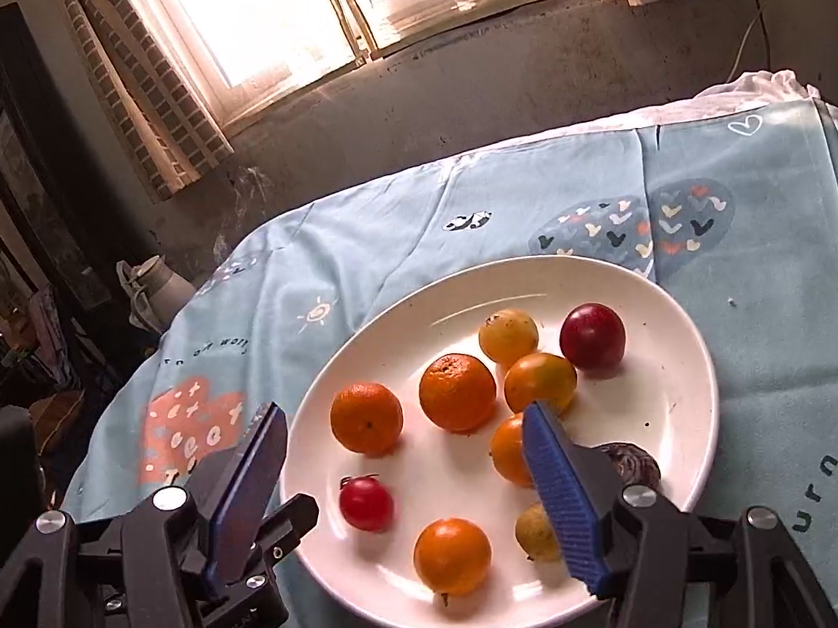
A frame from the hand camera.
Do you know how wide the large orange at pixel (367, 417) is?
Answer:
Around 4.7 centimeters.
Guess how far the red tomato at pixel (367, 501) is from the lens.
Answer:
Around 22.4 centimeters.
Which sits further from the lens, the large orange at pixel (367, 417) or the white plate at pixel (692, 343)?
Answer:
The large orange.
